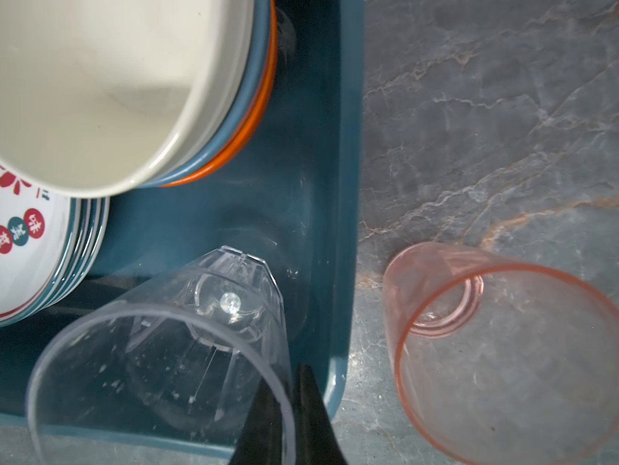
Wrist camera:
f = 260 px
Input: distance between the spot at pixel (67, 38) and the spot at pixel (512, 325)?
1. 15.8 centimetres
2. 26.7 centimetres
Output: 2. 26.7 centimetres
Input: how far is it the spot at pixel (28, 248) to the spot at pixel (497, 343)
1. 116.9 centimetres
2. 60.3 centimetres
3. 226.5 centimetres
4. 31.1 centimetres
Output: 4. 31.1 centimetres
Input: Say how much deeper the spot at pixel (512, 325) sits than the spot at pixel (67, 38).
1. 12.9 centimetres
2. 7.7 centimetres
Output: 2. 7.7 centimetres
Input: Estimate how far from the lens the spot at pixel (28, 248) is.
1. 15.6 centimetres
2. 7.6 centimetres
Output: 1. 15.6 centimetres
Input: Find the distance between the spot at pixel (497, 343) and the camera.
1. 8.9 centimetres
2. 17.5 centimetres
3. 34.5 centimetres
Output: 2. 17.5 centimetres
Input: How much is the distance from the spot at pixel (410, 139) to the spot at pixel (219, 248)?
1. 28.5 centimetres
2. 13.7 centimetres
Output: 2. 13.7 centimetres
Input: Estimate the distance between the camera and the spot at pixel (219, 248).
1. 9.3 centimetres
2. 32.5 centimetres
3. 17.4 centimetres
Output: 3. 17.4 centimetres
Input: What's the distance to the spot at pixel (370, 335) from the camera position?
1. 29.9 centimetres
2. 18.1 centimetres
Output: 2. 18.1 centimetres
